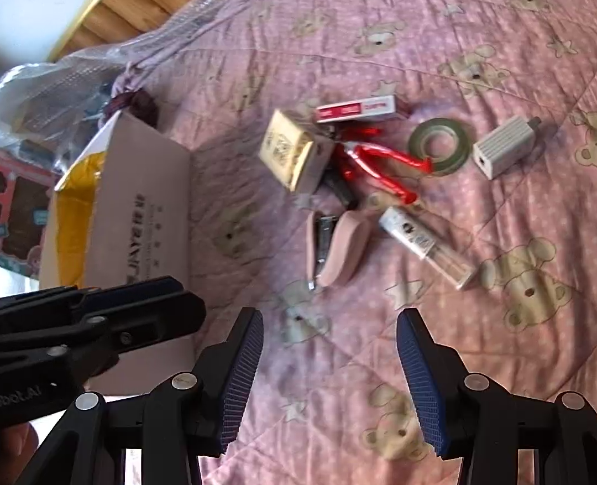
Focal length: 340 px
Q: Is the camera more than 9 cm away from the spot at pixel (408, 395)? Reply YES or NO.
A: YES
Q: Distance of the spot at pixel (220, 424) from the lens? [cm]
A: about 7.3 cm
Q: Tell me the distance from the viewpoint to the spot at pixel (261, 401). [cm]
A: about 27.7 cm
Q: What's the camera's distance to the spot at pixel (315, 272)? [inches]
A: about 10.3 in
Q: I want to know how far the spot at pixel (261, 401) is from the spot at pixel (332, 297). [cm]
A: about 11.4 cm
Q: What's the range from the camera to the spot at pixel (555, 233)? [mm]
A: about 181 mm
